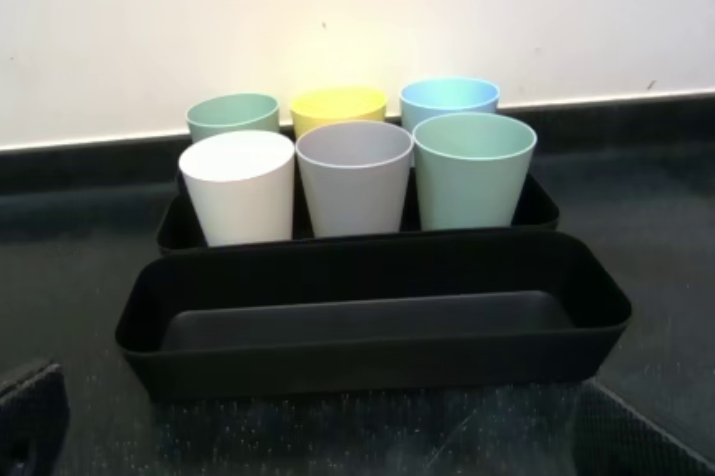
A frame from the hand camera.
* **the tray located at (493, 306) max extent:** 267 mm
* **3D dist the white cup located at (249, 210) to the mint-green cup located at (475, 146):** 166 mm
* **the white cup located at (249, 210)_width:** 65 mm
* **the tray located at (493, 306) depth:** 334 mm
